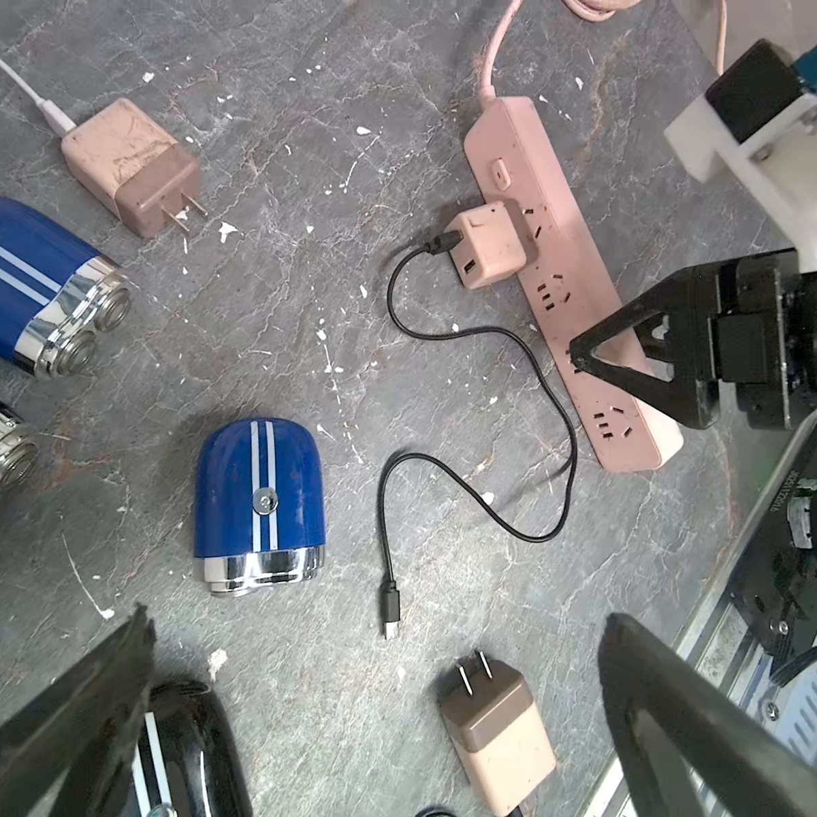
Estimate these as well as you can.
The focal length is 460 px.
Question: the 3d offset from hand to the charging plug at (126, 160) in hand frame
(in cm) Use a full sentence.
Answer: Seen from the gripper's frame, the fingertips reach the charging plug at (126, 160) by moving 11.3 cm left, 8.2 cm up and 16.7 cm forward.

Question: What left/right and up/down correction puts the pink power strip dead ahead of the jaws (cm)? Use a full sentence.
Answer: Relative to where the gripper currently aims, the pink power strip lies 11.4 cm right and 1.9 cm up.

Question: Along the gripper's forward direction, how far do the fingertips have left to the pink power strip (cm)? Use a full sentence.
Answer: Looking down the gripper's axis, the fingertips are behind the pink power strip by 20.9 cm.

